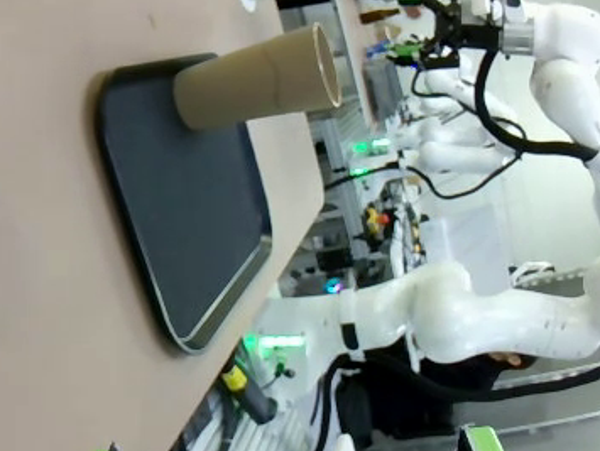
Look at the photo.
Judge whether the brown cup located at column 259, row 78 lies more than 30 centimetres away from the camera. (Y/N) Y
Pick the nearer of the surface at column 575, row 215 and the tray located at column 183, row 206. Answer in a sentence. Of the surface at column 575, row 215 and the tray located at column 183, row 206, the lower depth value goes to the tray located at column 183, row 206.
